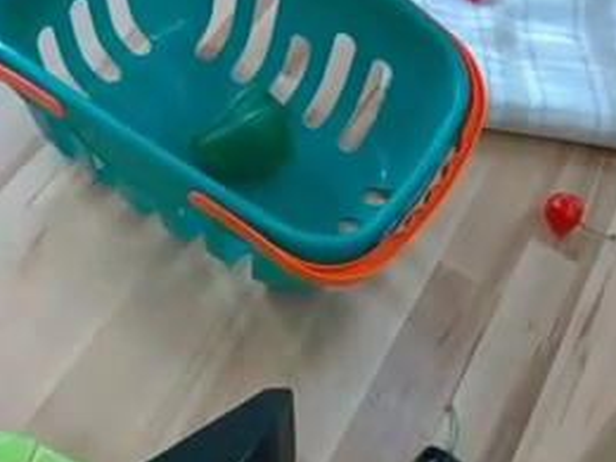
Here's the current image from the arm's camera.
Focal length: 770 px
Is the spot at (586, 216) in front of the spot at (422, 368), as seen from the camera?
No.
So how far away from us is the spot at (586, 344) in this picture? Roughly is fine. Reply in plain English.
It's roughly 442 millimeters from the lens.
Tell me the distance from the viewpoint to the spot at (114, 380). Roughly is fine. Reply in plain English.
It's 398 millimeters away.
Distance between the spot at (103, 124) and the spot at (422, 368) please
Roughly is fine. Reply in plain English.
206 millimeters
